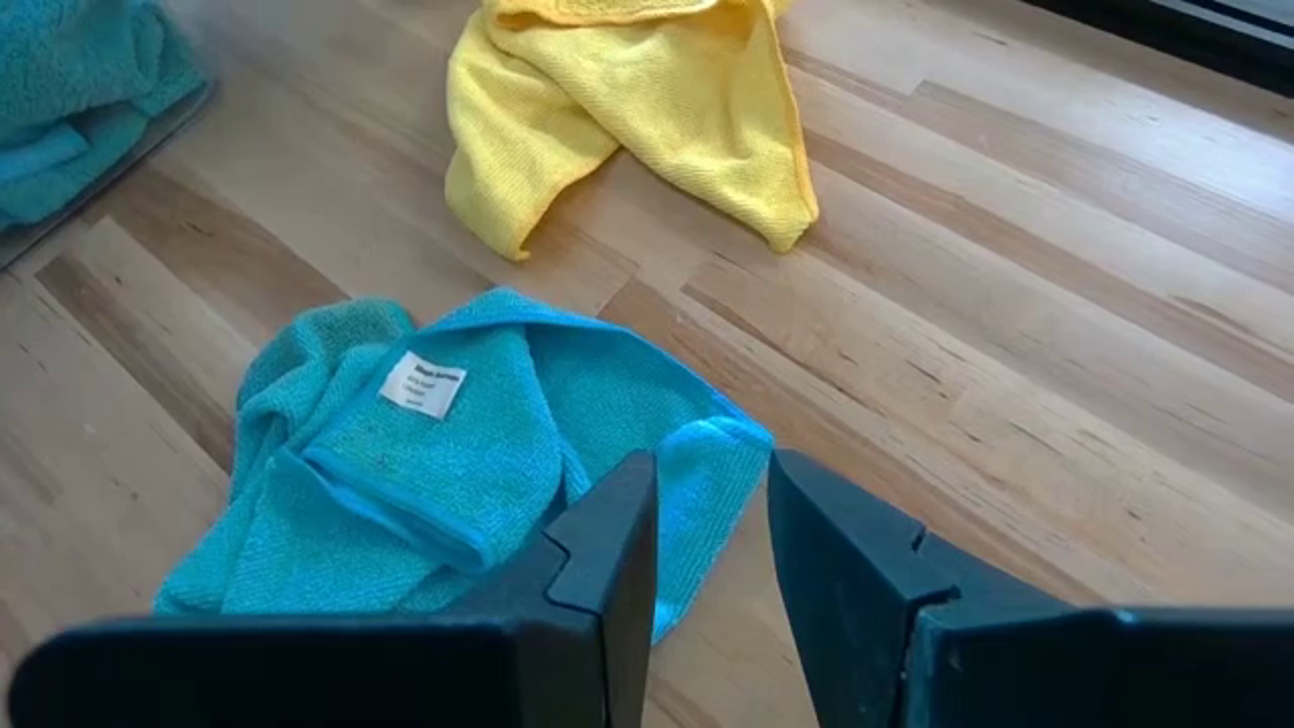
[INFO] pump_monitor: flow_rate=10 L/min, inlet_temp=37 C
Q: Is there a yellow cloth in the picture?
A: Yes, there is a yellow cloth near the top of the picture.
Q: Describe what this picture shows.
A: A dark two-fingered gripper is held over a crumpled blue cloth with a tag, with a yellow cloth and part of a teal cloth farther back on a wooden surface.
Q: Looking at the picture, what's the actual width of the white label at (421, 385)? Report lengths in metres.
A: 0.020
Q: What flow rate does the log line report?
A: 10 L/min
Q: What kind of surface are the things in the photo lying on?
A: They are lying on a light wooden surface made of strips in different shades.
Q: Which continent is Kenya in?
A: Kenya is in Africa.
